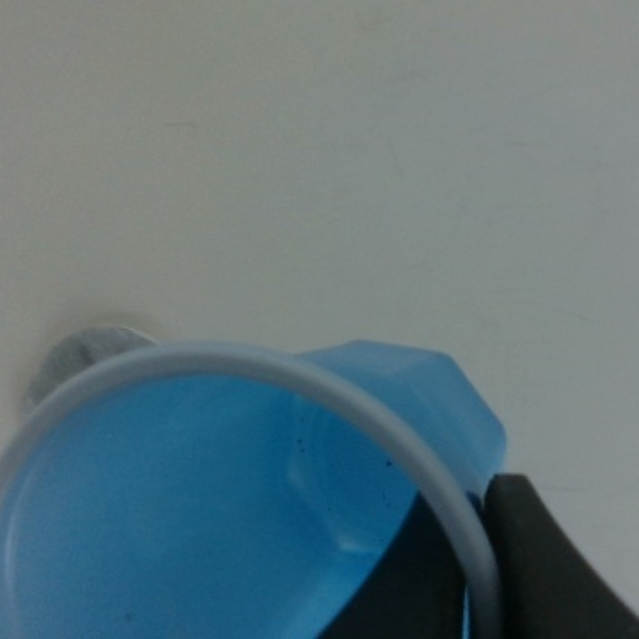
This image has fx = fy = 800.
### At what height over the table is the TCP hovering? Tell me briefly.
The tips are 24.6 cm up.

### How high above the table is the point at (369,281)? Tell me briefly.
Its height is 0.0 cm.

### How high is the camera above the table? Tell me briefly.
It's 36.7 cm up.

